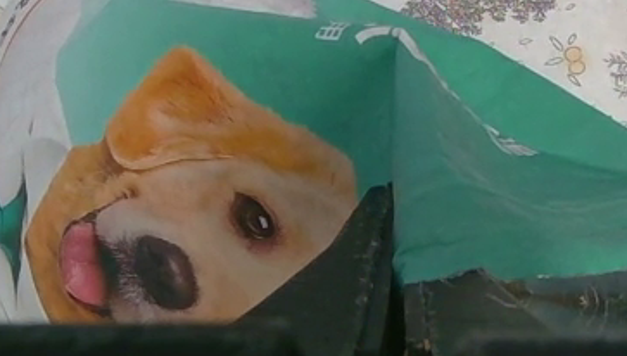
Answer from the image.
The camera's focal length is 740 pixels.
Query: What distance separates the spot at column 353, row 332 from the camera?
Result: 0.079 m
Query: Am I right that the spot at column 505, row 320 is closer to the camera than the spot at column 218, row 85, or not? True or false?
Result: true
Query: The spot at column 187, row 56 is less than 0.3 m from camera, true? True or false?
Result: true
